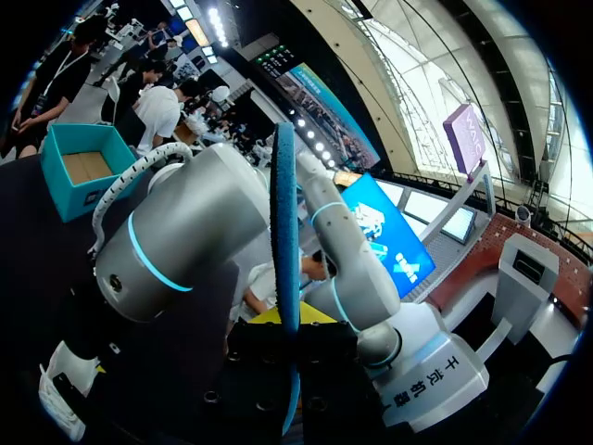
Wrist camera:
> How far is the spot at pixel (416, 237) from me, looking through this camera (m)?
1.413 meters
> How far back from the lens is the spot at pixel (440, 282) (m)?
1.876 meters
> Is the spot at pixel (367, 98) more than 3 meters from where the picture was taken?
yes
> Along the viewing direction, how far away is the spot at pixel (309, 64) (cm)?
463.0 centimeters
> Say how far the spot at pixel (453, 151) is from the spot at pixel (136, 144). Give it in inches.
111.8 inches
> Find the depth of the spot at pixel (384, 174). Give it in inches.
213.8 inches
